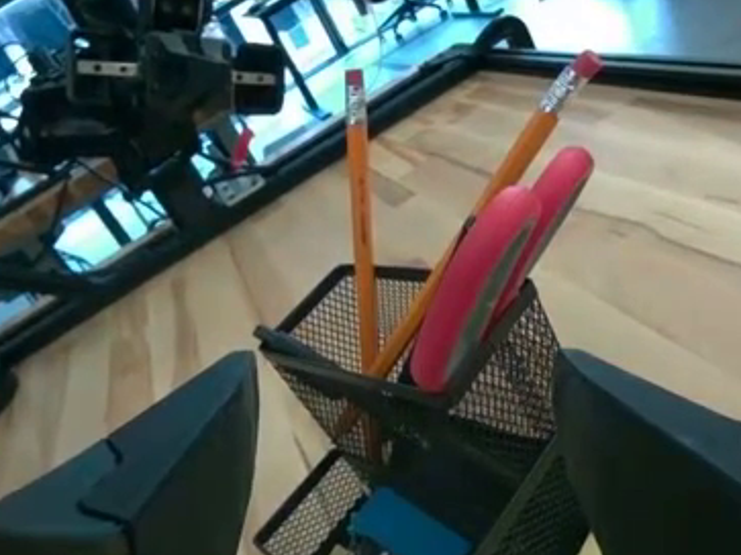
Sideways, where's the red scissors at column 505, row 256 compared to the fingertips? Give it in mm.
29 mm right

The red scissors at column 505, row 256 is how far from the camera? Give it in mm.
181 mm

